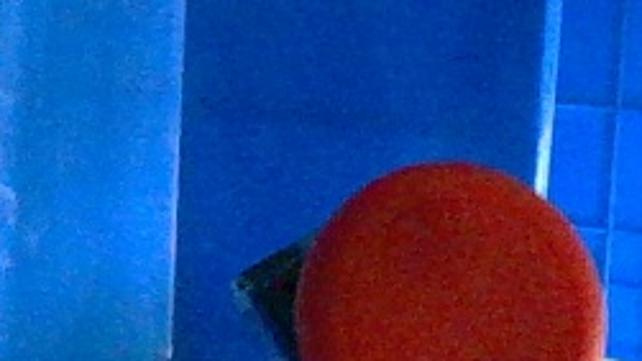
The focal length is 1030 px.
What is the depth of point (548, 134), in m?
0.41
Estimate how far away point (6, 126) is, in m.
0.36
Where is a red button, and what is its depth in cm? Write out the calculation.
Location: (448, 313)
Edge pixels: (297, 323), (604, 323)
Size in the image = 604 - 297 = 307 px
True size ≈ 3.4 cm
Depth = focal length * true size / size in the image = 1030 * 3.4 / 307 = 11.4 cm
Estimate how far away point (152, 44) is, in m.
0.43
